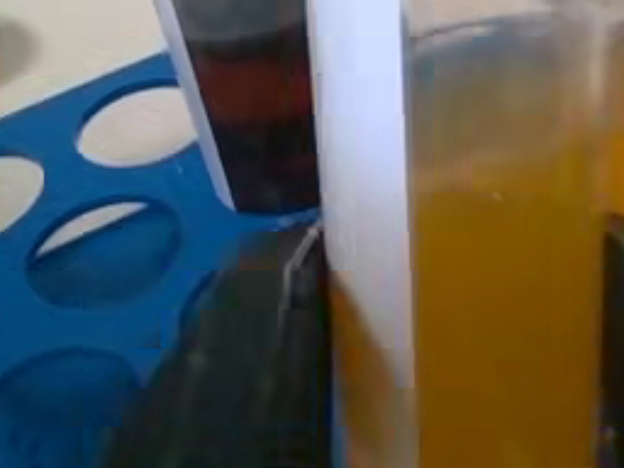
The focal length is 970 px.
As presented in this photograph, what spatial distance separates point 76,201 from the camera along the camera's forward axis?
7.27 inches

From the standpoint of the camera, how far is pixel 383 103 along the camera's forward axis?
8.5 cm

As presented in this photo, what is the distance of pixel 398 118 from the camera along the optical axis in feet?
0.28

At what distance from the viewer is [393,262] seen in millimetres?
90

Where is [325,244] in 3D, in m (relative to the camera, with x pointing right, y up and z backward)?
(0.002, -0.001, -0.100)

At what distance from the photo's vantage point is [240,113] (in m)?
0.16

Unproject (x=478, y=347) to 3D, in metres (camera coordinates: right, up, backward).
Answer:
(0.016, -0.011, -0.091)

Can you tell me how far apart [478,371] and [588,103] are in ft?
0.09

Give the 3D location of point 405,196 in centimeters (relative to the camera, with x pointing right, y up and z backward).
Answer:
(0.9, 0.3, -8.7)

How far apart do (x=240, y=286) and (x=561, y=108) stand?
34 millimetres

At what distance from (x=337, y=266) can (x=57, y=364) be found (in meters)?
0.08

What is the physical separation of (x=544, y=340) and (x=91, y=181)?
11.7 cm

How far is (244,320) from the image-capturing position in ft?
0.28

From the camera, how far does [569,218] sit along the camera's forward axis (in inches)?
3.57

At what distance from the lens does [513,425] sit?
9.5 centimetres

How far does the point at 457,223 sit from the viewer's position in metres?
0.09
